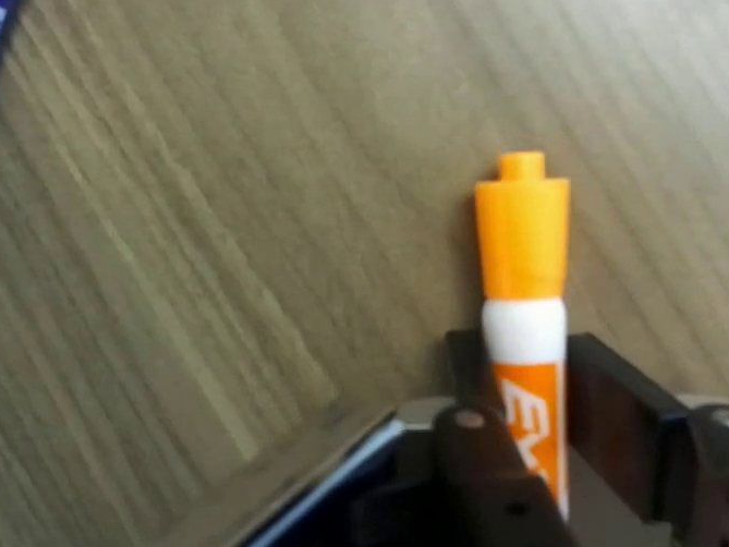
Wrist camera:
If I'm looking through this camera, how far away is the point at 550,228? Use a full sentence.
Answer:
In this image, the depth of the point at 550,228 is roughly 15.3 cm.
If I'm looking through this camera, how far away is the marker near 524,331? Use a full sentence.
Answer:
The z-distance from the camera to the marker near 524,331 is 15.4 cm.
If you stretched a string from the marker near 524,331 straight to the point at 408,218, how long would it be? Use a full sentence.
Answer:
The direct distance between the marker near 524,331 and the point at 408,218 works out to 3.6 cm.
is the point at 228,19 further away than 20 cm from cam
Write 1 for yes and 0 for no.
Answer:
0
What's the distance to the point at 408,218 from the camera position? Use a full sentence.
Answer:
Measured from the camera, the point at 408,218 is 17.0 cm away.
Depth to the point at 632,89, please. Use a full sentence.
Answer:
The z-distance from the camera to the point at 632,89 is 16.0 cm.
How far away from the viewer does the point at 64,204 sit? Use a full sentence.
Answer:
Along the camera's viewing axis, the point at 64,204 is 18.4 cm out.
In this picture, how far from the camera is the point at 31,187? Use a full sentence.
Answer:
The point at 31,187 has a depth from the camera of 18.5 cm.
